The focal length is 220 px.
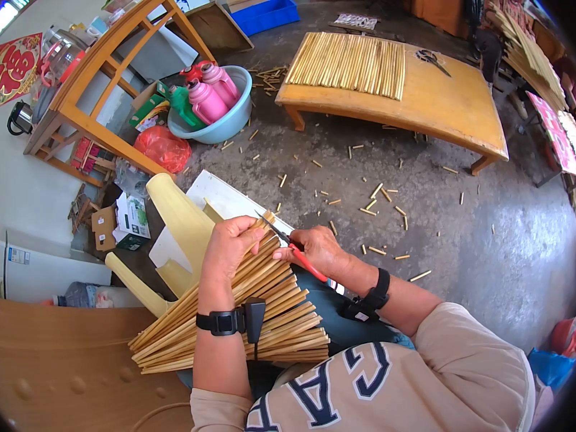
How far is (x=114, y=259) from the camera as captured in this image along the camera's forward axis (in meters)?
0.41

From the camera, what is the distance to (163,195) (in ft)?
1.40

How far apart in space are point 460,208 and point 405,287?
71.3 centimetres

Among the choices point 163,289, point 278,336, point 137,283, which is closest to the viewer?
point 278,336

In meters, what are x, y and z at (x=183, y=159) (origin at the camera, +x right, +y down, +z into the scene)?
(-0.542, -0.296, 1.042)

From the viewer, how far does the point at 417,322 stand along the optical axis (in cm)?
28.6

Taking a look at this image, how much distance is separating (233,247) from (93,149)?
61.41 inches

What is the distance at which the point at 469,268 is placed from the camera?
64.4 cm

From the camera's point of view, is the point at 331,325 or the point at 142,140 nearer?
the point at 331,325

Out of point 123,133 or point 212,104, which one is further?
point 123,133

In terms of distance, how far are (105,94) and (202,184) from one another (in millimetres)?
586

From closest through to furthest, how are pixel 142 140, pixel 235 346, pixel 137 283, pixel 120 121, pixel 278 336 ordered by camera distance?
pixel 235 346, pixel 278 336, pixel 137 283, pixel 142 140, pixel 120 121

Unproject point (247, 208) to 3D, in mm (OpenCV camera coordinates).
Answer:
(-125, -24, 684)

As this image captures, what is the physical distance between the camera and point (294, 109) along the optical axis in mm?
814

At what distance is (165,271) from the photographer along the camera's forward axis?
0.64 metres

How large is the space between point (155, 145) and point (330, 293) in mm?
986

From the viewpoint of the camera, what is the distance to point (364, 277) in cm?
32.5

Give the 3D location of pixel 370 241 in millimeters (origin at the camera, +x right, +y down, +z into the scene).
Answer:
(313, 96, 795)

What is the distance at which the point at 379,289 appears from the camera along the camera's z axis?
0.32 meters

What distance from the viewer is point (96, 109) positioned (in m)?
0.53

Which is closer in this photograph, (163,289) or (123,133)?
(163,289)

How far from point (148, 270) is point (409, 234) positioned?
4.085 feet

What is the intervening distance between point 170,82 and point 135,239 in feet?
4.40
